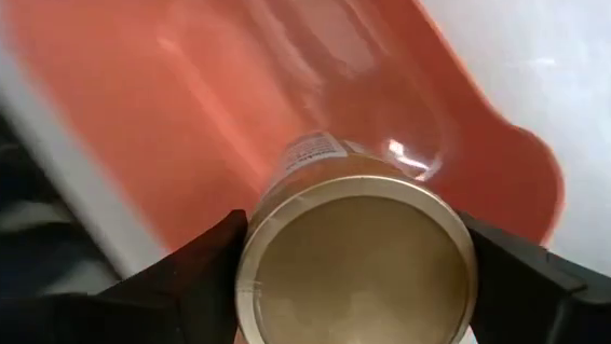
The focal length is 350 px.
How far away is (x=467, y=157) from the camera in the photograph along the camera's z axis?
0.233 m

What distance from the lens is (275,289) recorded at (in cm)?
8.3

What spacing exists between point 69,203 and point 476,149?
0.374m

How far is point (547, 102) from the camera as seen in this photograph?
0.786ft

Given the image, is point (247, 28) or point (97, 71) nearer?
point (97, 71)

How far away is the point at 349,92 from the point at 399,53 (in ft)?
0.149

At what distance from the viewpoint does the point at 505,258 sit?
0.073 meters

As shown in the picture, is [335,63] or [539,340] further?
[335,63]

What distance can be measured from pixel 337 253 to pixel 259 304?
2.2 cm

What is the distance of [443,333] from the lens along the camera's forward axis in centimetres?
8.6

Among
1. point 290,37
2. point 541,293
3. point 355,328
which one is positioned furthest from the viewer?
point 290,37

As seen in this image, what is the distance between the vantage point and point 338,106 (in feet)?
0.881

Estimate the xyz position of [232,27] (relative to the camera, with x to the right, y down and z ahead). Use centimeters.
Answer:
(-5.6, -11.1, 26.9)

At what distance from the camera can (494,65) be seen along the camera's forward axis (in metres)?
0.241

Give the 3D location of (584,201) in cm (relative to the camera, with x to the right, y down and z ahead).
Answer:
(20.5, 2.1, 25.0)

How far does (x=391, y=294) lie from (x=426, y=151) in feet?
0.638

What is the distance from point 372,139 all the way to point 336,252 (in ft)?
0.638

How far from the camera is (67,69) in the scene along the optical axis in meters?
0.213

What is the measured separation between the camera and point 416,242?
0.082 meters

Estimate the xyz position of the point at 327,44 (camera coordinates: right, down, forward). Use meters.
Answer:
(0.017, -0.095, 0.260)

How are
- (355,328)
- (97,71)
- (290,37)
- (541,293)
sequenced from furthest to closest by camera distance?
(290,37) → (97,71) → (355,328) → (541,293)

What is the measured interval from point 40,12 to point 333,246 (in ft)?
0.766

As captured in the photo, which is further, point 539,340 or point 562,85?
point 562,85
